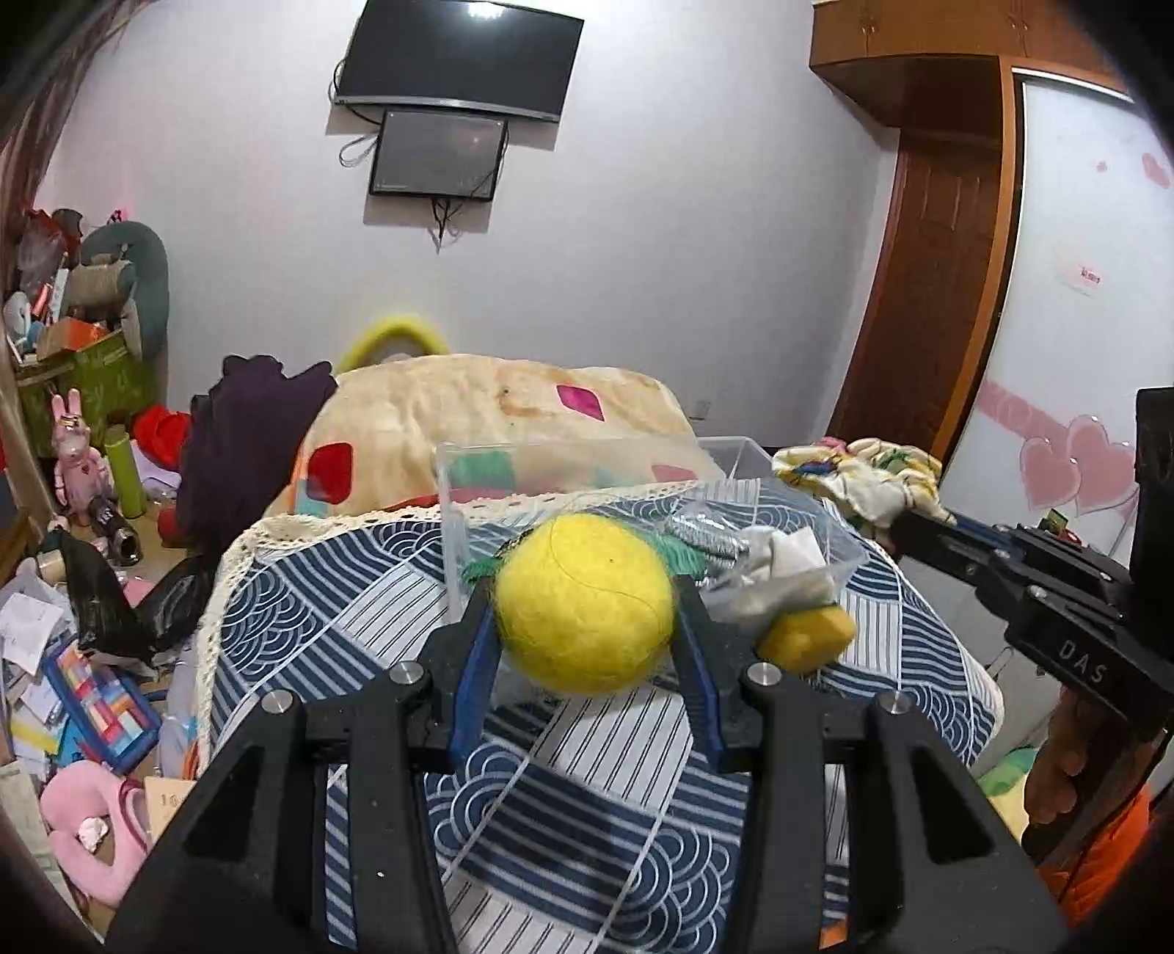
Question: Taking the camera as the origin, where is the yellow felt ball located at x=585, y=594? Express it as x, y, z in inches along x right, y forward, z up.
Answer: 0.0, 3.8, -1.0

